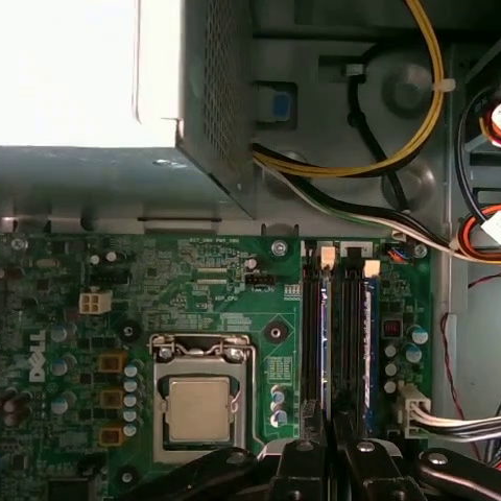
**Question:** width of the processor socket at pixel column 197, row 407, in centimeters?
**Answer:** Around 3.2 cm

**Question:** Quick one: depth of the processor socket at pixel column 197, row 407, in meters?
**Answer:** Around 0.206 m

